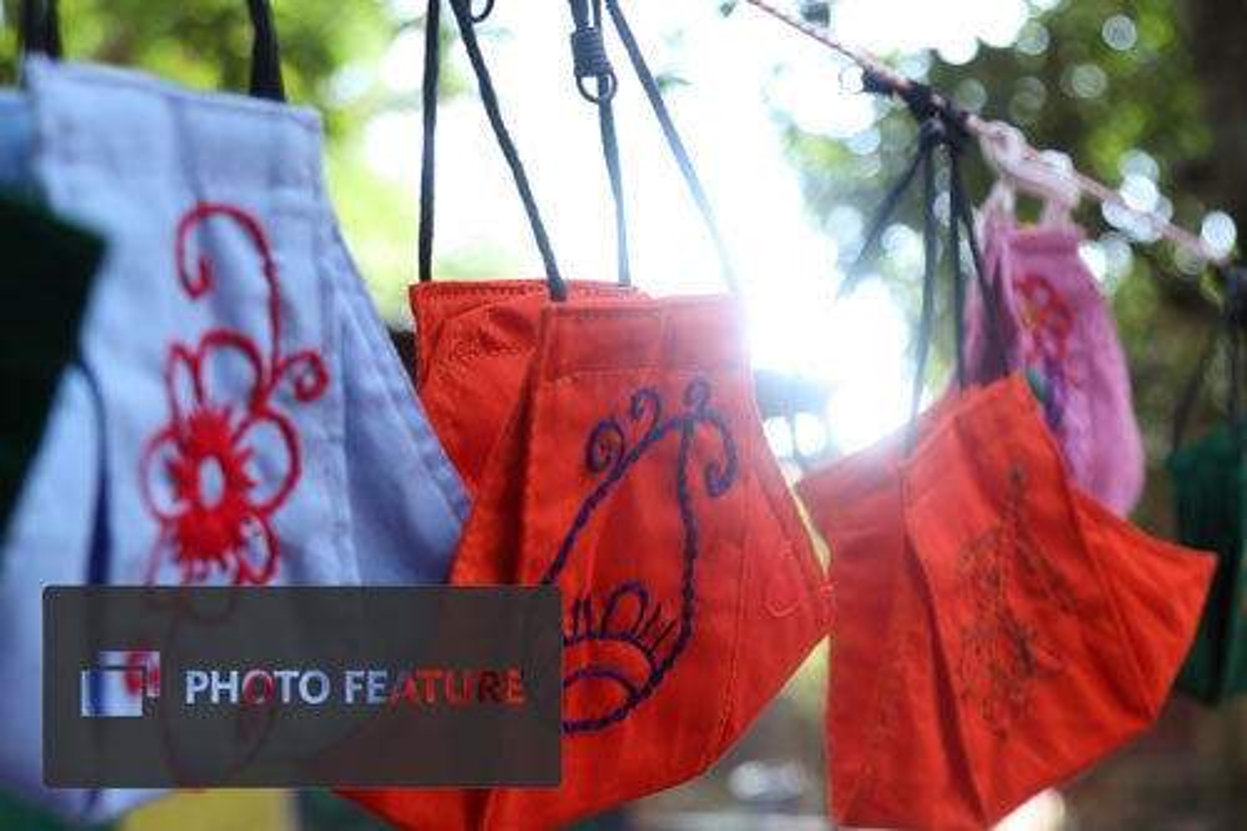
[request] Would the embroidered fabric mask at (988, 620) go between two walls 200 millimetres apart? True or false?
[reply] True.
[request] depth of the embroidered fabric mask at (988, 620)
[reply] Approximately 756 millimetres.
[request] Which of the two, the black elastic ear loop at (929, 270) or the red cloth face mask at (639, 557), is further from the camera?
[reply] The black elastic ear loop.
